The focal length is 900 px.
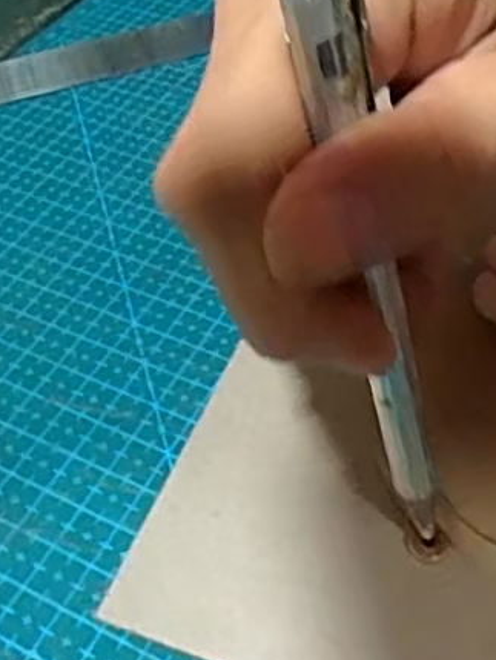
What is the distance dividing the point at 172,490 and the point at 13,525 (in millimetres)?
35

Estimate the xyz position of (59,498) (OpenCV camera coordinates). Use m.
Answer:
(-0.042, 0.037, 0.211)

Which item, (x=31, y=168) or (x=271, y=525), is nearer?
(x=271, y=525)

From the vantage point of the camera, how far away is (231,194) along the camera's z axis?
0.119m

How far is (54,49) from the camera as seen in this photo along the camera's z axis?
0.334 metres

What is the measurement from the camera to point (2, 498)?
0.697 feet

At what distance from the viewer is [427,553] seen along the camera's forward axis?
0.628 feet

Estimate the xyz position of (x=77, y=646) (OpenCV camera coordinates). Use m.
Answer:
(-0.033, 0.061, 0.189)

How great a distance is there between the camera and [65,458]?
21.8 cm

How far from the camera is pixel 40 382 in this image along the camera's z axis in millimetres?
232

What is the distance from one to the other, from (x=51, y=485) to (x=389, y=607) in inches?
3.15

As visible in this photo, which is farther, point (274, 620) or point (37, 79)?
point (37, 79)

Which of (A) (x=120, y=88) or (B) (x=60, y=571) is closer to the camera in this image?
(B) (x=60, y=571)

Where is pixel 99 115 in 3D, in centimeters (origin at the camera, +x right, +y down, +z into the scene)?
(-5.2, -7.4, 30.6)

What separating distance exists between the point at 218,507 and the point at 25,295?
88 mm

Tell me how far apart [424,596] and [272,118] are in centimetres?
11.1

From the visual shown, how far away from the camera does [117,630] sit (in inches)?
7.48

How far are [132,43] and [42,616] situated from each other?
0.728ft

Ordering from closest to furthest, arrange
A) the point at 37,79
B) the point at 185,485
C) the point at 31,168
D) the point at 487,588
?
1. the point at 487,588
2. the point at 185,485
3. the point at 31,168
4. the point at 37,79

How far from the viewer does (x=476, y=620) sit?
0.184 m

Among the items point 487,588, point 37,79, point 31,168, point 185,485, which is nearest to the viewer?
point 487,588

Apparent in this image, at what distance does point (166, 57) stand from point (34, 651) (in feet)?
0.717

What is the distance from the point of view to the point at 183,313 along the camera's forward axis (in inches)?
9.60
